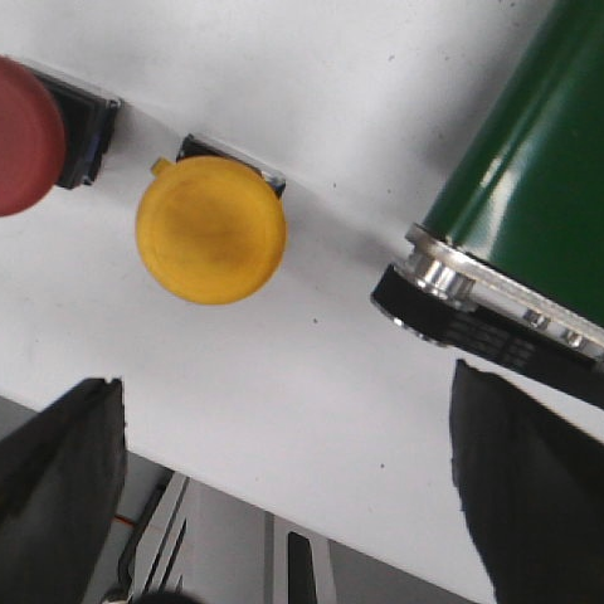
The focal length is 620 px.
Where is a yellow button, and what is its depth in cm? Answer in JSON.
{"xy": [212, 220], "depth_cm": 15.6}
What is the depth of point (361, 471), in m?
0.266
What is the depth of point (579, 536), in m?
0.078
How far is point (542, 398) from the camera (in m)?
0.262
